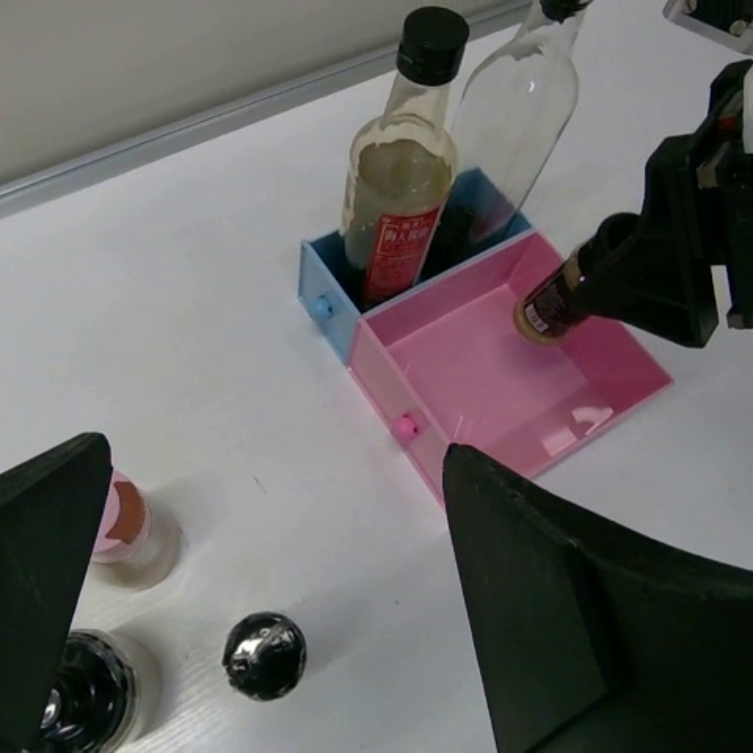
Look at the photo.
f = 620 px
Out of the wide dark-capped jar at 87,709 and the pink-capped jar at 118,526, the one further from the camera is the pink-capped jar.
To fit around the small dark-capped jar at 264,653, the fingers should spread 0.04m.
Along the camera's viewing axis, the small dark-capped jar at 264,653 is 0.30m out.
The segment joining the wide dark-capped jar at 87,709 and the pink-capped jar at 118,526 has a length of 0.09m.
